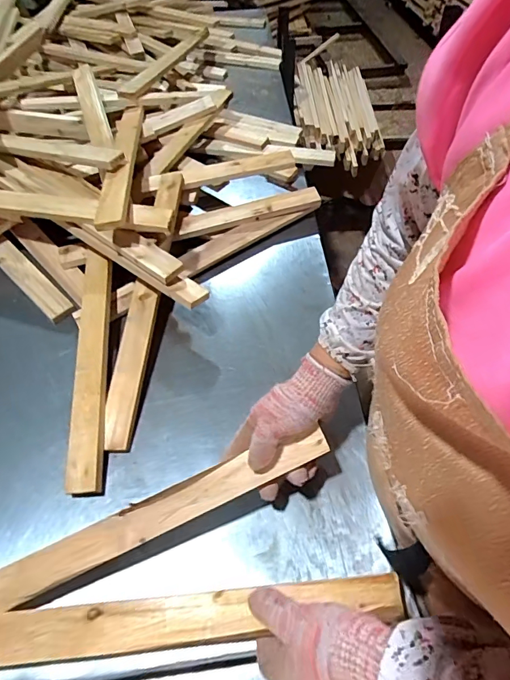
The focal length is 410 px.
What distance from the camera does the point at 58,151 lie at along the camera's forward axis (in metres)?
0.719

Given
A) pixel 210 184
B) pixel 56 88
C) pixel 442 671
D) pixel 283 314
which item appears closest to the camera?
pixel 442 671

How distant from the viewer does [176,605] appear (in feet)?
1.477

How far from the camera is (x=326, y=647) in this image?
378 mm

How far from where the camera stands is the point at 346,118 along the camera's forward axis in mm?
1288

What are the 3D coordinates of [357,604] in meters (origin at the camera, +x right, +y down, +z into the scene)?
(0.102, 0.254, 0.431)

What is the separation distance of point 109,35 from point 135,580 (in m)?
1.363

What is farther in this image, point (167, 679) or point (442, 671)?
point (167, 679)

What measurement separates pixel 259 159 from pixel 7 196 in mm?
442

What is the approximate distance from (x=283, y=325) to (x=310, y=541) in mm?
312

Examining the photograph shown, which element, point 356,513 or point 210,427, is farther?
point 210,427

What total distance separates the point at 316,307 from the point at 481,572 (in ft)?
1.683

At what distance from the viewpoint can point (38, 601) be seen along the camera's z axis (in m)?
0.489

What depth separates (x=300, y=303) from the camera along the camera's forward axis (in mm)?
709

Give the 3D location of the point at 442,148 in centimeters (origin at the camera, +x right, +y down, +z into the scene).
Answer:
(11.8, -12.0, 23.8)

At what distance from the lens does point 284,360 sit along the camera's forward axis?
656 mm

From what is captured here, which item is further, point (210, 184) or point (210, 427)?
point (210, 184)

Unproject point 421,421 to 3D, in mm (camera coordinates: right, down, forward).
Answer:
(94, 45, 232)

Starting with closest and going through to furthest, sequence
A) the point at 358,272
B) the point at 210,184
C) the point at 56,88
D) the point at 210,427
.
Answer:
1. the point at 358,272
2. the point at 210,427
3. the point at 210,184
4. the point at 56,88

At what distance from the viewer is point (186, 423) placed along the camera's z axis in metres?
0.605

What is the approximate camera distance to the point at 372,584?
1.429 feet

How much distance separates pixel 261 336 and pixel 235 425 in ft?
0.499

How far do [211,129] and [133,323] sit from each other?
55.5 cm
